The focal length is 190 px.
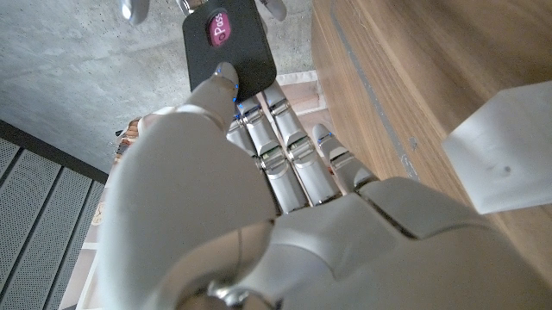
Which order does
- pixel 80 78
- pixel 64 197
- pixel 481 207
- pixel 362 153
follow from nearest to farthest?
pixel 481 207, pixel 362 153, pixel 80 78, pixel 64 197

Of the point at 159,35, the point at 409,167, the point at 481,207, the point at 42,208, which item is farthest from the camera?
the point at 42,208

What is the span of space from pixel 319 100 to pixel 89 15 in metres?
0.823

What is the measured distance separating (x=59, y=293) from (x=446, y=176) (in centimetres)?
173.0

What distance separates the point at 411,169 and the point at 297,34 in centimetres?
69.1

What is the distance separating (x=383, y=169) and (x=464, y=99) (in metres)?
0.186

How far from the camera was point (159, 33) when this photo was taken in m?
0.707

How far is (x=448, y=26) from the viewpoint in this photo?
0.189 meters

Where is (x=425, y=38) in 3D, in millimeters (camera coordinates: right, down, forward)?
(175, -127, 218)

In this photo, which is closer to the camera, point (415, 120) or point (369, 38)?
point (415, 120)

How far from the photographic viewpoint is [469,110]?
0.592 ft

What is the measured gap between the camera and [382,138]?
1.122 ft

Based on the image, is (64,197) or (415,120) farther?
(64,197)

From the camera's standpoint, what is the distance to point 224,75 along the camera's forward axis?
108mm

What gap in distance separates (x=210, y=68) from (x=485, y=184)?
194 mm

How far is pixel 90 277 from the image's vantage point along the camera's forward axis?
557 millimetres

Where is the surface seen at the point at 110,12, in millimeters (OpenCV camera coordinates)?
(-533, -450, 636)

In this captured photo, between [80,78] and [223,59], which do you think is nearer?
[223,59]

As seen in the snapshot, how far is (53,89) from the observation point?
0.844 meters

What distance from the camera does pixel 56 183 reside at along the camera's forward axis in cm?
112.1

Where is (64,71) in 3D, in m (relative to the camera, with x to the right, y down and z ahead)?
(-0.841, -0.332, 0.779)

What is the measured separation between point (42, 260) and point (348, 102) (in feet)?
5.326

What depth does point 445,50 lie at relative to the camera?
196mm
